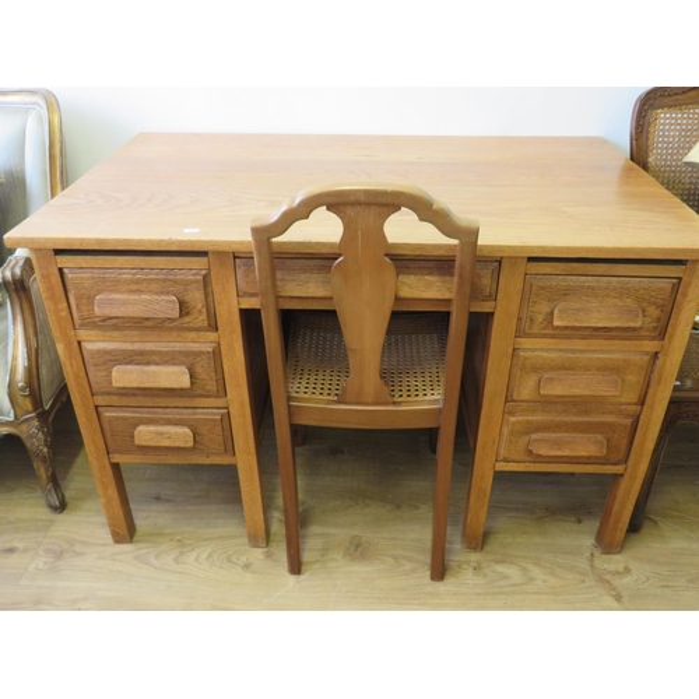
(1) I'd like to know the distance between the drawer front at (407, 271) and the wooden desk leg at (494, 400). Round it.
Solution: 0.4 metres.
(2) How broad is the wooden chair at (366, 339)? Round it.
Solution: 0.4 metres.
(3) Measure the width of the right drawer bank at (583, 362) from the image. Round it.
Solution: 0.3 metres.
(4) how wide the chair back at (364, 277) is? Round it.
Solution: 0.4 metres.
